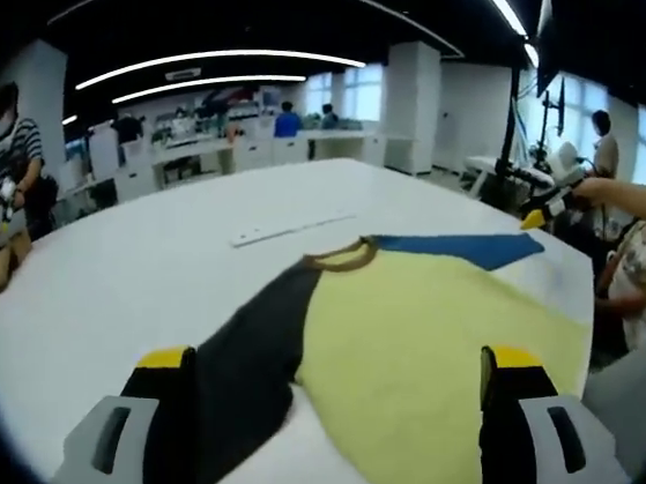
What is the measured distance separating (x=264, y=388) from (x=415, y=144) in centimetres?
441.0

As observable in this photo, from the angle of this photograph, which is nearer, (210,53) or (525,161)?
(525,161)

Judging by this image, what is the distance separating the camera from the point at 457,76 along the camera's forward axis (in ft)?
11.759

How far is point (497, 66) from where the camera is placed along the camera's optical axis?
2.814 meters

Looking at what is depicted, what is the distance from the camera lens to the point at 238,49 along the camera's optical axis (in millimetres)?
3516

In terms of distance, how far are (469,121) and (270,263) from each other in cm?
501.8

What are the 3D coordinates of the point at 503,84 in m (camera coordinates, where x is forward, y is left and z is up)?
(2.887, -3.254, 2.949)

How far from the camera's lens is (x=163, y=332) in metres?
0.249

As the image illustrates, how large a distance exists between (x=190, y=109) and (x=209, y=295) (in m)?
6.376

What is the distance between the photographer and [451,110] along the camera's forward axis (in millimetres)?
3967

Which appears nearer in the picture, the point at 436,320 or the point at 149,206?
the point at 436,320

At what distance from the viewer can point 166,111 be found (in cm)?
451.6

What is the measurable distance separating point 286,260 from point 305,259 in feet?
0.112

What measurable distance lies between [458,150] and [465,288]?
193.63 inches

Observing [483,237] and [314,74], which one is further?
[314,74]

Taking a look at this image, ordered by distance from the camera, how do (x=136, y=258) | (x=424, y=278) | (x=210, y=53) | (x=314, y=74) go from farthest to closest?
1. (x=314, y=74)
2. (x=210, y=53)
3. (x=136, y=258)
4. (x=424, y=278)

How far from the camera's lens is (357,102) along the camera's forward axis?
507.5cm

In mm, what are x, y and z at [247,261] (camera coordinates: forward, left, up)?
(395, 125, -32)

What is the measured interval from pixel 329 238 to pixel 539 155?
1.843 metres

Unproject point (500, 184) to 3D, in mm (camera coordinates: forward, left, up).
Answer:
(762, -695, 233)

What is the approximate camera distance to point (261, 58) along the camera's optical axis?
4571 millimetres

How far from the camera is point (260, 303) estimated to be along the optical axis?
30.6 cm

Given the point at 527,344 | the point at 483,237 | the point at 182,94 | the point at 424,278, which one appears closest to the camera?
the point at 527,344
